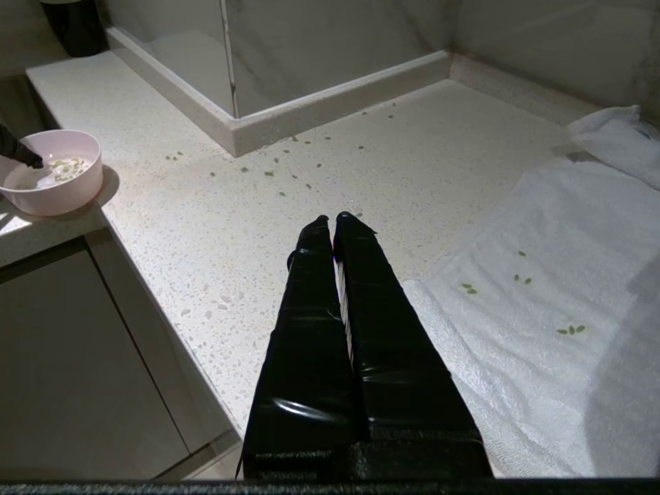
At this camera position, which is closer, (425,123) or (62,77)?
(425,123)

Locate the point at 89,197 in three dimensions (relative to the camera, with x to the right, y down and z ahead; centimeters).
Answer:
(-27.6, -5.7, 49.0)

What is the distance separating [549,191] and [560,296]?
0.154 metres

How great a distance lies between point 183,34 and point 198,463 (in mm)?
925

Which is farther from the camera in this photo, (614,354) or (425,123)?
(425,123)

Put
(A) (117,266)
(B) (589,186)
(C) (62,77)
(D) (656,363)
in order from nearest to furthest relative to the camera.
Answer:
1. (D) (656,363)
2. (B) (589,186)
3. (A) (117,266)
4. (C) (62,77)

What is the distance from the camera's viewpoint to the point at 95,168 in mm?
481

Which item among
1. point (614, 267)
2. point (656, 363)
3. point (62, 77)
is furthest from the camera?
point (62, 77)

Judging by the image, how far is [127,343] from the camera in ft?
2.233

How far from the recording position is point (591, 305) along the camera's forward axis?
398 millimetres

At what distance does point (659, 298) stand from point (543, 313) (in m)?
0.105

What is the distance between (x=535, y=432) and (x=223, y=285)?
0.279m

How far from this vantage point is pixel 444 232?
1.551 feet

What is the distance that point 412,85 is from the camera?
2.335 feet

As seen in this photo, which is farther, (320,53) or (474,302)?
(320,53)

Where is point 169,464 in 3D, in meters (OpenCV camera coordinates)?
(-0.356, 0.480, 0.952)

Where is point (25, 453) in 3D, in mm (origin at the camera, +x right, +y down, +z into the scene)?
(-483, 327, 666)

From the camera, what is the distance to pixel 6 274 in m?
0.491

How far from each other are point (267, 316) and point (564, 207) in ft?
1.120

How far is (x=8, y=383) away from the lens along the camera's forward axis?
1.892ft

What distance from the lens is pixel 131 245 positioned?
45.0 centimetres

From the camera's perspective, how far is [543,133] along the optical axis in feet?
2.055

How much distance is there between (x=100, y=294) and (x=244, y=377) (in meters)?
0.360
